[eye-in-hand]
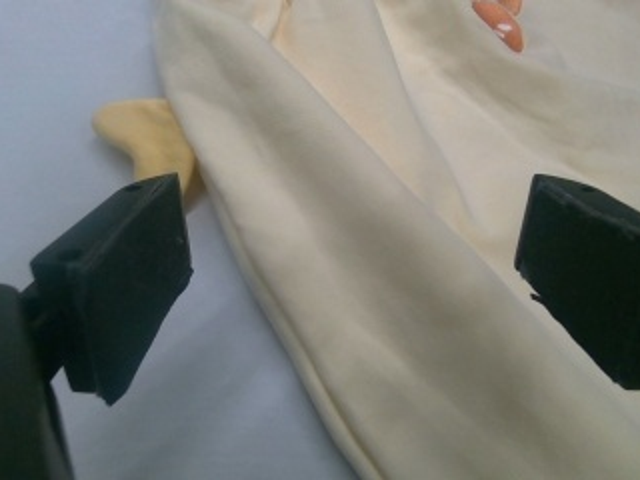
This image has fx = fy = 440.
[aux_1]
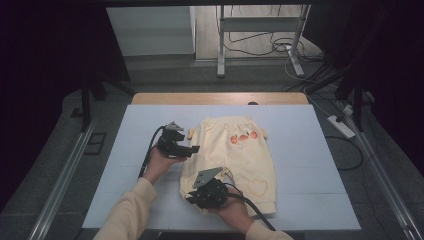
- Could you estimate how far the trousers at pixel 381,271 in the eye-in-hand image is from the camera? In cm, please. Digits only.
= 13.4
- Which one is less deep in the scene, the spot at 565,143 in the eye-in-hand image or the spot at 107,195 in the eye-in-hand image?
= spot at 107,195 in the eye-in-hand image
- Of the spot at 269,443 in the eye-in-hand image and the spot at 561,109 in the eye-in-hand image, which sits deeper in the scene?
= spot at 561,109 in the eye-in-hand image
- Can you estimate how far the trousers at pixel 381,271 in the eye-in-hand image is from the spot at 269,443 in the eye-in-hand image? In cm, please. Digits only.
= 6.1
